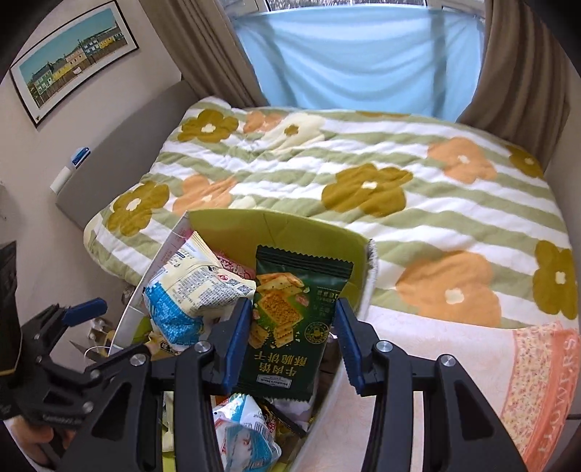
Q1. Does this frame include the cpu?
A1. No.

Q2. Report the depth value at the spot at [221, 369].
A2. ~6.9 centimetres.

Q3. What's the depth to the spot at [354, 338]?
A3. ~8.6 centimetres.

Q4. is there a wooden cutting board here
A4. No.

